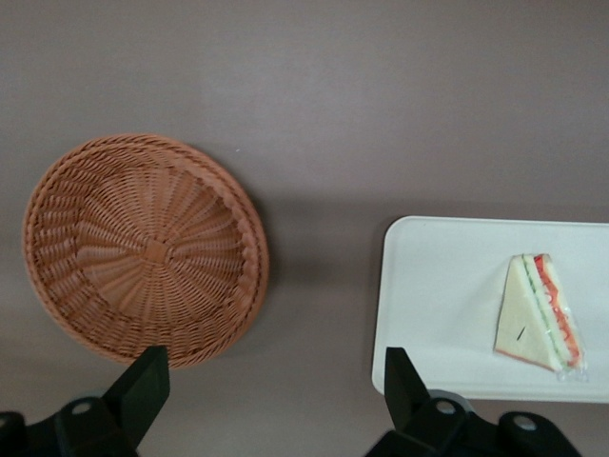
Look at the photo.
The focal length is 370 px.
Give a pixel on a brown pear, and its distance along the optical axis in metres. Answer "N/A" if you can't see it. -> N/A
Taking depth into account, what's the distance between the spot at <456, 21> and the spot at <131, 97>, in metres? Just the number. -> 0.393
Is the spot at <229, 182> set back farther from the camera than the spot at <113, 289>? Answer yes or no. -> No.
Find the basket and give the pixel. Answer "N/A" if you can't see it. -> <143, 248>
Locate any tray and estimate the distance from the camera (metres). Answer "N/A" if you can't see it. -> <427, 304>, 0.505 m
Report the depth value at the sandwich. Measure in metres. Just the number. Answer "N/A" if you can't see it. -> 0.445
